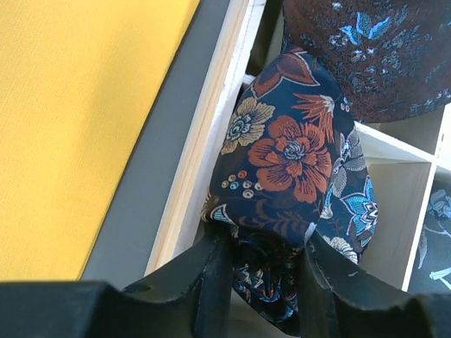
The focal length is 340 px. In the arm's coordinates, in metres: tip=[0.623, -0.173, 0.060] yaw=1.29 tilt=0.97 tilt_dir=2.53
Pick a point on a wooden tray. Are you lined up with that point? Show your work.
Wooden tray: at (209, 129)
Spot straight below the gripper: (263, 224)
Error right in the picture ≈ -0.029 m
Error up in the picture ≈ 0.038 m
Picture right, in the arm's axes = (cos(yaw), sin(yaw)) = (cos(1.29), sin(1.29)) = (0.277, 0.961)
Picture up, in the arm's axes = (-sin(yaw), cos(yaw)) = (-0.961, 0.277)
Move = error right × picture right + error up × picture up = -0.029 × (0.277, 0.961) + 0.038 × (-0.961, 0.277) = (-0.045, -0.017) m
Target = tip + move = (0.623, -0.173) + (-0.045, -0.017) = (0.578, -0.190) m
Distance to move = √((-0.045)² + (-0.017)²) = 0.048 m
Lined up (within 0.02 m)? 0.048 ≥ 0.02, so no
